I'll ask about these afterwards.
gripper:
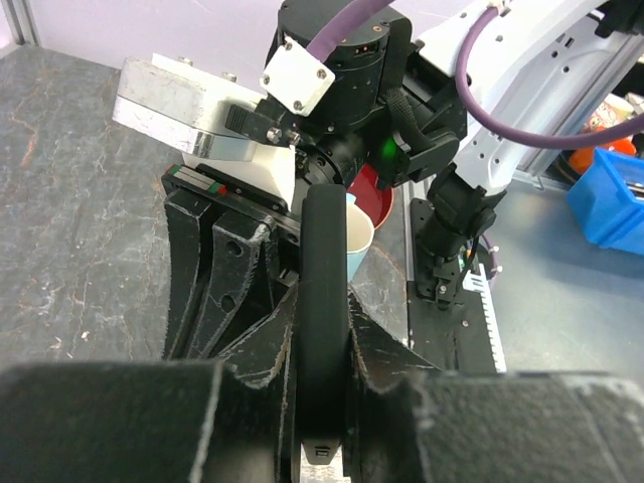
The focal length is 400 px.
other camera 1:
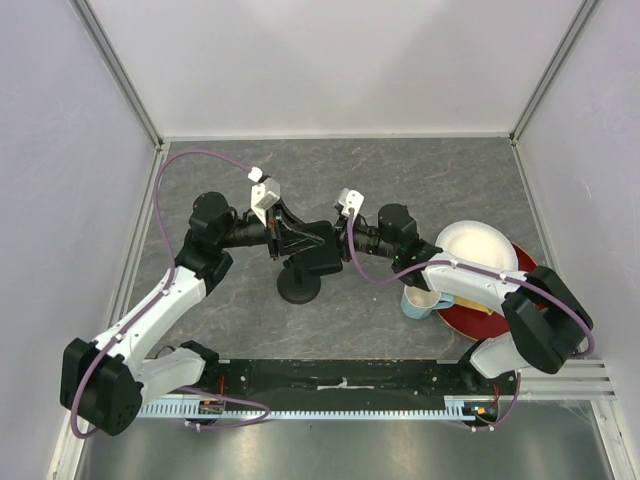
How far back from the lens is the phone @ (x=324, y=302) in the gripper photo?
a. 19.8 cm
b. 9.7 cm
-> b. 9.7 cm
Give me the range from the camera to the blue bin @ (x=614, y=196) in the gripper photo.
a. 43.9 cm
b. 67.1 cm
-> b. 67.1 cm
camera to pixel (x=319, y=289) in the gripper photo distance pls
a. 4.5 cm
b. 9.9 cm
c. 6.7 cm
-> b. 9.9 cm
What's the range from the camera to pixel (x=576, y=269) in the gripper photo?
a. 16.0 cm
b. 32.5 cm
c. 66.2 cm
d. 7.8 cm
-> c. 66.2 cm
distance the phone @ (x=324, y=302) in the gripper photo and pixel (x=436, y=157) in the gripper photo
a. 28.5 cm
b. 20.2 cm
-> b. 20.2 cm
